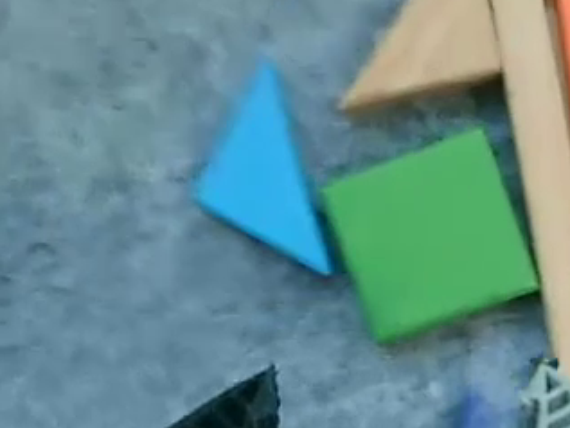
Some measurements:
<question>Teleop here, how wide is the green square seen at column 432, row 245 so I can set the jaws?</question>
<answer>~1.4 inches.</answer>
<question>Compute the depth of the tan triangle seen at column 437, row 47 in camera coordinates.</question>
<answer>~6.5 inches.</answer>
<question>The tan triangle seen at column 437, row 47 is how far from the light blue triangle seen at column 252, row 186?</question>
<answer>~1.9 inches.</answer>
